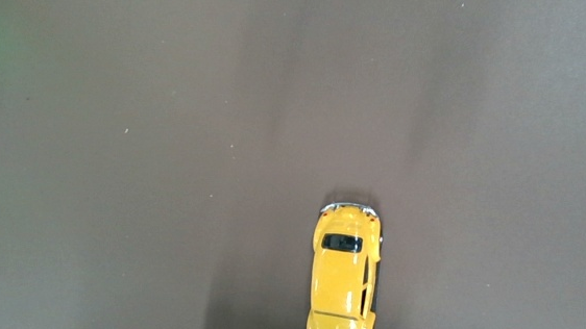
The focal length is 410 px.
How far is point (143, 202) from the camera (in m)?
0.33
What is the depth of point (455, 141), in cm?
26.0
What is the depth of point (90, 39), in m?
0.32
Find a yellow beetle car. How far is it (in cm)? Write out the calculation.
Location: (348, 232)
Opposite edges: (312, 276), (376, 281)
Size in the image = √((376 - 312)² + (281 - 276)²) = 64 px
True size ≈ 4.4 cm
Depth = focal length · true size / size in the image = 410 · 4.4 / 64 = 28.2 cm
